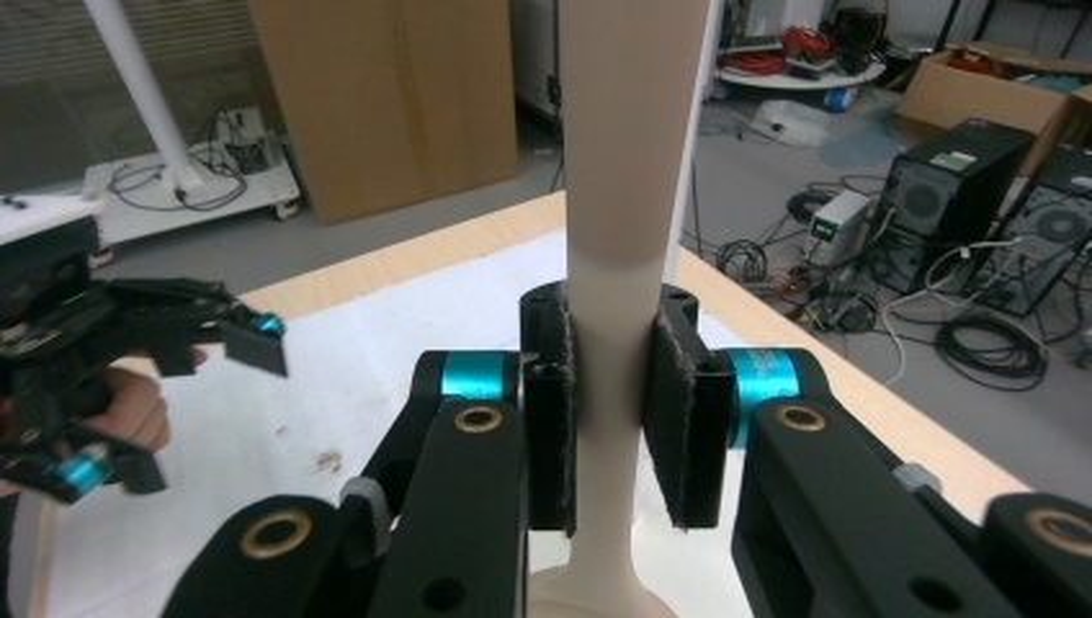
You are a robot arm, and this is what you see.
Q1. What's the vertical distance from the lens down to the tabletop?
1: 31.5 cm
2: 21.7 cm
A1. 1: 31.5 cm

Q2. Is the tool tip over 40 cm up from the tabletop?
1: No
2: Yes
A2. 1: No

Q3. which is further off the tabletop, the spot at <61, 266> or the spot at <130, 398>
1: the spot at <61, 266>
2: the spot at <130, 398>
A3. 1: the spot at <61, 266>

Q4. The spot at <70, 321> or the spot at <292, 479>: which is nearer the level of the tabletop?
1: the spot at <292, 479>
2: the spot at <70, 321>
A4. 1: the spot at <292, 479>

